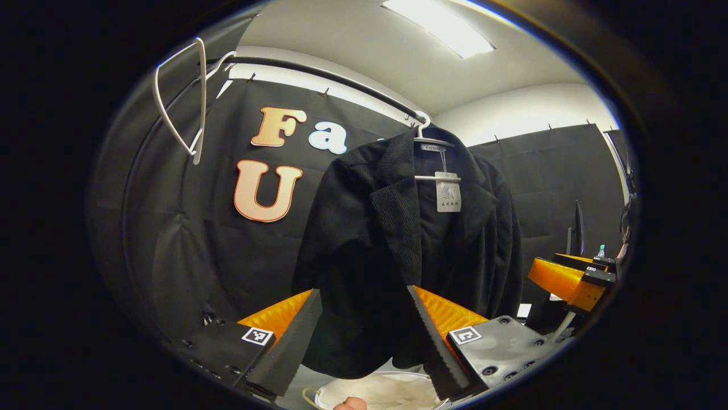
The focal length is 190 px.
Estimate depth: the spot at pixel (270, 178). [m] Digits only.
0.725
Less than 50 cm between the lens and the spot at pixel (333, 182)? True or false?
true
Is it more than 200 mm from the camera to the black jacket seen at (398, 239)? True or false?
true
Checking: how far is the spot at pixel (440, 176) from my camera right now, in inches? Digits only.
12.3
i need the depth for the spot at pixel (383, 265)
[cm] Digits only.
26.4
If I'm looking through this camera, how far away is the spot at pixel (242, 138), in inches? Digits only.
26.2
